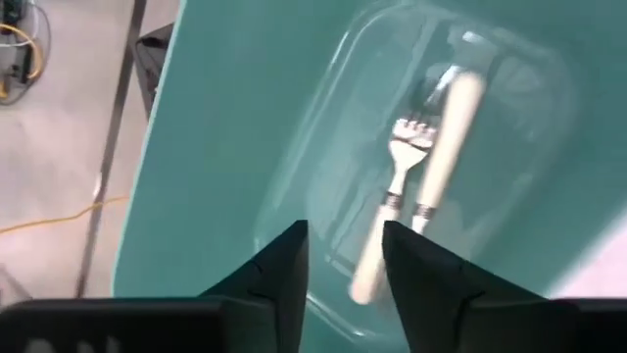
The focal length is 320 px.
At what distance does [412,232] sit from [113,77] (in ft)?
1.357

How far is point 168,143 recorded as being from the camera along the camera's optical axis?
0.569ft

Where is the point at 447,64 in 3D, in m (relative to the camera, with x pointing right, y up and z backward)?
(0.084, 0.074, -0.203)

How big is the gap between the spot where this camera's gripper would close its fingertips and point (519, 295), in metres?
0.058

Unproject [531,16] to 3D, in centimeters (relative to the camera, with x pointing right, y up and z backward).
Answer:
(11.2, 8.5, -16.4)

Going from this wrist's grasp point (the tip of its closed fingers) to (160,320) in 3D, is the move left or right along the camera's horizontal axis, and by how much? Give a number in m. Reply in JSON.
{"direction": "left", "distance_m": 0.028}

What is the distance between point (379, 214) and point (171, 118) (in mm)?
155

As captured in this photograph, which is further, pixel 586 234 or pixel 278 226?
pixel 278 226

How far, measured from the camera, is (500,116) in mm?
196

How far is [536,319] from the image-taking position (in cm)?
4.2

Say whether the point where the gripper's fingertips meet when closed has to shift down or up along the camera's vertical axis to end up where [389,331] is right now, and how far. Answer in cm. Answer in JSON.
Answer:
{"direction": "down", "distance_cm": 10.6}

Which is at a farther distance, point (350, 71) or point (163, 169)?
point (350, 71)

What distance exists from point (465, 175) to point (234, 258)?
19.9 cm

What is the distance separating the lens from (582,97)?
17.9 centimetres

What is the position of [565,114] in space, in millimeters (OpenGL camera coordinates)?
(146, 38, -183)

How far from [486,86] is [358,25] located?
9.4 centimetres

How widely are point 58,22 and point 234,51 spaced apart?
0.395 metres

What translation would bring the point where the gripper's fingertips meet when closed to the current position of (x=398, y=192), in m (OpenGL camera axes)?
(0.050, 0.010, -0.122)

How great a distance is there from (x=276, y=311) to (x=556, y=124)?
0.671 feet

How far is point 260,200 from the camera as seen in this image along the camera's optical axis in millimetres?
274

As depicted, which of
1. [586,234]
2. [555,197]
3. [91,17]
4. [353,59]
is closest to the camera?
[586,234]

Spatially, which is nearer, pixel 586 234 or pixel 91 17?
pixel 586 234

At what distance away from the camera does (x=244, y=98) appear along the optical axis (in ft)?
0.647

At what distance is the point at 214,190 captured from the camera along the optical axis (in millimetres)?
221

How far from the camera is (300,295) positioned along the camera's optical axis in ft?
0.278

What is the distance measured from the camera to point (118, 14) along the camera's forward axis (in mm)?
346

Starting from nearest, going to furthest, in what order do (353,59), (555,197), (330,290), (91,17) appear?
(555,197) → (353,59) → (330,290) → (91,17)
